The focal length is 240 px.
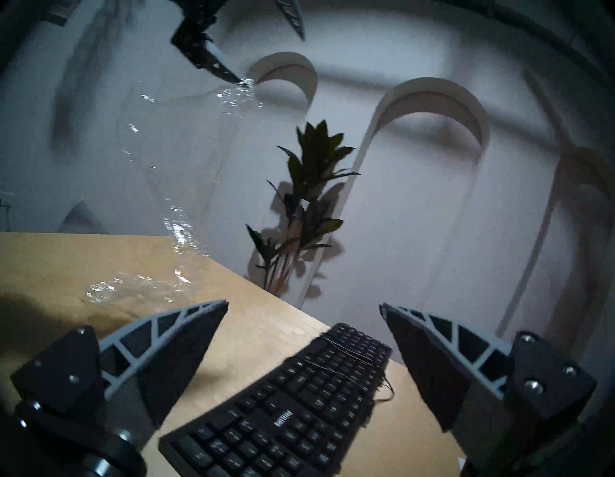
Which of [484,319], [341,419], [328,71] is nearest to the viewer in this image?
[341,419]

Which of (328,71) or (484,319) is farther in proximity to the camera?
(328,71)

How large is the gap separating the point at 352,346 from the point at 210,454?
1.060 feet

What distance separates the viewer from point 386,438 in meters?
0.27

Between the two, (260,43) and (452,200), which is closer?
(452,200)

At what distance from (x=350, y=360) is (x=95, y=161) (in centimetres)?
224.7

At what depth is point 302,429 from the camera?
8.85 inches

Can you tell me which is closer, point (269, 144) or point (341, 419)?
point (341, 419)

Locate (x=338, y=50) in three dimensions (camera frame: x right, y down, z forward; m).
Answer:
(0.274, -1.488, 1.686)

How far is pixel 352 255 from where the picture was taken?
181.4 centimetres

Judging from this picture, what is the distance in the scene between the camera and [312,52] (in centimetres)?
176.3

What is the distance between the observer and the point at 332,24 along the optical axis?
5.609 feet

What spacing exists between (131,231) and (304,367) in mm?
2403

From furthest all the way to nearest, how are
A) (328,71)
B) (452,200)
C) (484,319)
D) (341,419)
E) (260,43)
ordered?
(260,43) > (328,71) > (452,200) > (484,319) > (341,419)

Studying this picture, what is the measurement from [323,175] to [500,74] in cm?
146.6

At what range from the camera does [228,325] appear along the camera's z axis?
1.316 ft

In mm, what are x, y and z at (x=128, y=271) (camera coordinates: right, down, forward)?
(-346, 68, 425)

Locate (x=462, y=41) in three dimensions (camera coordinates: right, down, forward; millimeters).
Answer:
(1171, -1443, 1355)

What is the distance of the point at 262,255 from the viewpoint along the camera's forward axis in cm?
159.5

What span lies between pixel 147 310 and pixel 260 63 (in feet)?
7.80

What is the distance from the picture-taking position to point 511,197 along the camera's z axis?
1.27 metres

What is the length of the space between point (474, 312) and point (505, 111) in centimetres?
133.2

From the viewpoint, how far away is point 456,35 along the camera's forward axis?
1369 millimetres
